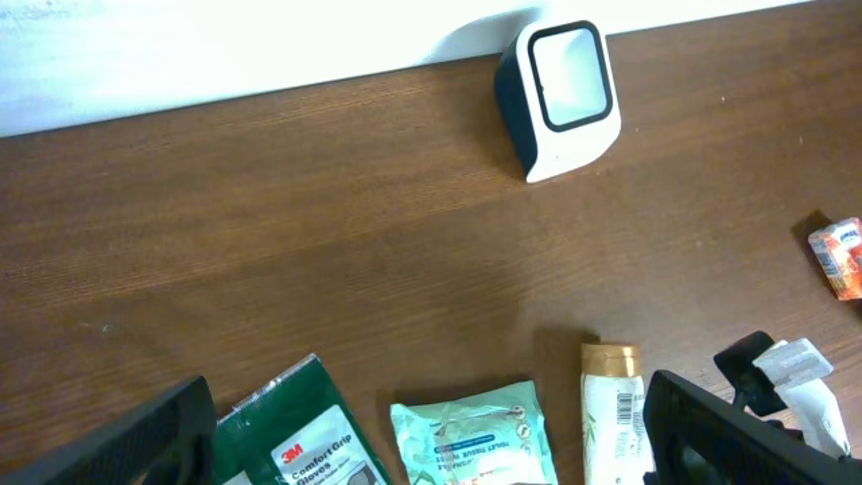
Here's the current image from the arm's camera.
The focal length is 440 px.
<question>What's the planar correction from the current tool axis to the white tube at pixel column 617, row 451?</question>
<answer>0.152 metres right, then 0.237 metres down</answer>
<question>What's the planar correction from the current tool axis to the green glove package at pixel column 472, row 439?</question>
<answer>0.031 metres right, then 0.215 metres down</answer>
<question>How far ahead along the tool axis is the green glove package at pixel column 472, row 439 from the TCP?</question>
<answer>0.167 metres</answer>
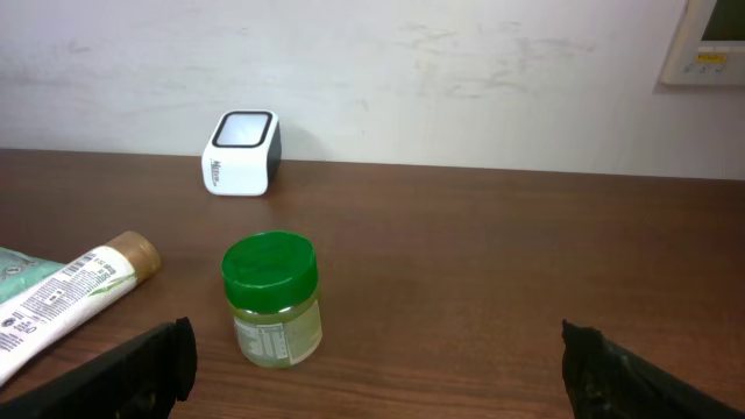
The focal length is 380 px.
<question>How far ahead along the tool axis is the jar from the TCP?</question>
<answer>0.145 metres</answer>
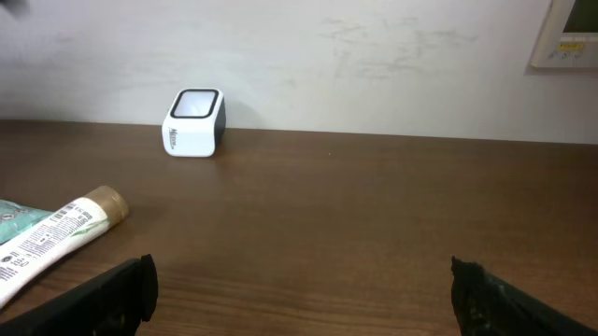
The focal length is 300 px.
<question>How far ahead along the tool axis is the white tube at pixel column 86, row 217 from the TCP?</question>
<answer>0.198 metres</answer>
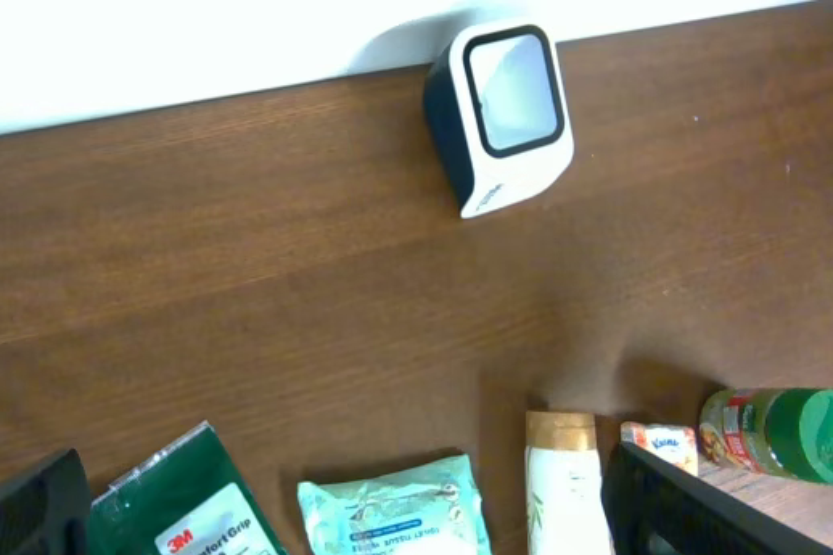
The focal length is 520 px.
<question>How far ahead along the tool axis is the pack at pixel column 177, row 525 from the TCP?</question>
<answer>0.162 metres</answer>
